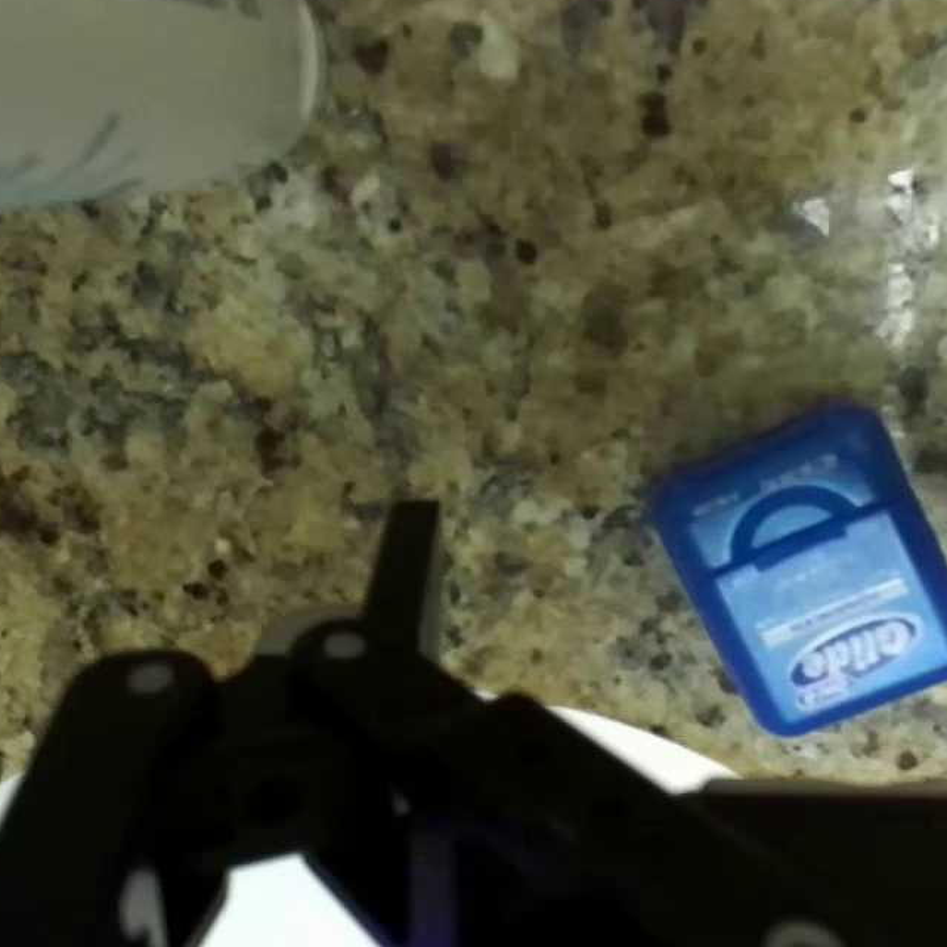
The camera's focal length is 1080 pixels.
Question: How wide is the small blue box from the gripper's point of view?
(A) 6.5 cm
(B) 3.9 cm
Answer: (B)

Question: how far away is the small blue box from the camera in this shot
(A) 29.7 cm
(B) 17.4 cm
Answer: (B)

